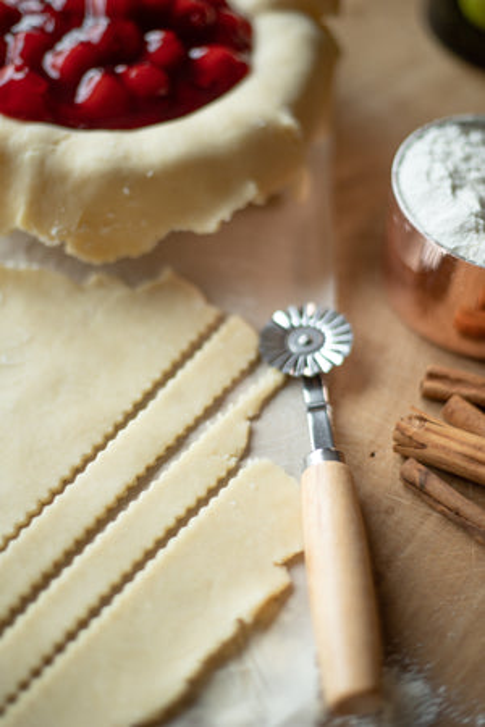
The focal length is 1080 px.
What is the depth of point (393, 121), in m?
0.497
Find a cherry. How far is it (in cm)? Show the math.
Pixel: (215, 68)
Edge pixels: (191, 62), (244, 75)
Apparent span = sqrt((244 - 191)^2 + (75 - 62)^2) = 55 px
Physical span ≈ 2.1 cm
Distance = focal length * physical span / apparent span = 1080 * 2.1 / 55 = 41.2 cm
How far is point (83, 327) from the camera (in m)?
0.402
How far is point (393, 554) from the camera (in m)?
0.366
